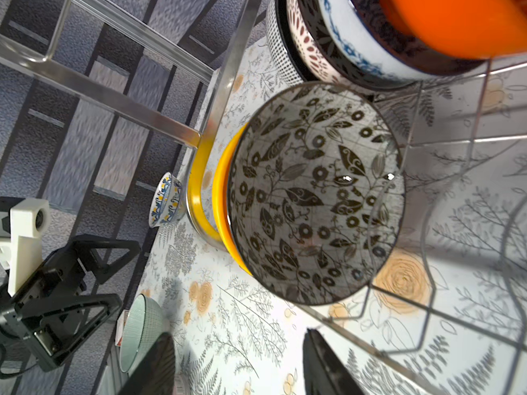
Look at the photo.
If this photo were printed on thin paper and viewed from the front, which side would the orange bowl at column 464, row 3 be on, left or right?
right
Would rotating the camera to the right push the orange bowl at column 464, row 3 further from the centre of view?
no
